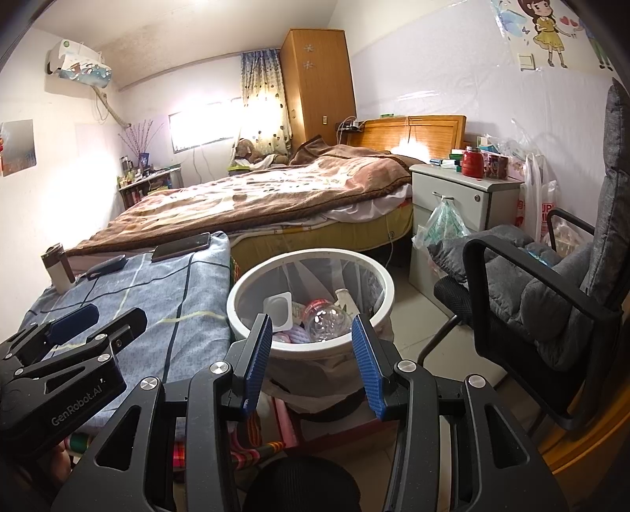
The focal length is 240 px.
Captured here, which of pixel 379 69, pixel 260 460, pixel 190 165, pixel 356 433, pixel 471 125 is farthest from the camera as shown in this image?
pixel 190 165

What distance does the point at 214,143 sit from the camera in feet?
8.381

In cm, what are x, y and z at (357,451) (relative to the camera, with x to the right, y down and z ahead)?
(12.3, 48.0, 46.9)

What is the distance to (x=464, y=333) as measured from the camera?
79.5cm

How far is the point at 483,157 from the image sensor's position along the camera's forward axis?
2.000 feet

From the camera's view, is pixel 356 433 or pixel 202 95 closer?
pixel 356 433

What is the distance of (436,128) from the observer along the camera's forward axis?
1073 mm

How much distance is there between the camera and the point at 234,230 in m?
0.885

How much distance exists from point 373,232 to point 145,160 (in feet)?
9.481

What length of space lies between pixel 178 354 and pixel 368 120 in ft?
6.900

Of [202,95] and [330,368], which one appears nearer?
[330,368]

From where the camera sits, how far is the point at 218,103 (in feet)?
7.666

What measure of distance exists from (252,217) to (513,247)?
829 millimetres

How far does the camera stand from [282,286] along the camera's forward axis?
443mm

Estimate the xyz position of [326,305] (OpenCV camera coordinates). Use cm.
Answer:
(2.6, 6.2, 34.8)

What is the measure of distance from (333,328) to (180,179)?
2965mm

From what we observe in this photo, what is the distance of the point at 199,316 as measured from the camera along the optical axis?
30.8cm

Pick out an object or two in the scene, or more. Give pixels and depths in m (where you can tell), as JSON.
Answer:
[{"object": "crushed bottle", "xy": [327, 321], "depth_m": 0.310}, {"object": "chair", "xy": [551, 299]}, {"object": "white cup", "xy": [278, 311], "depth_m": 0.390}, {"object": "bin", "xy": [378, 284], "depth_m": 0.365}]
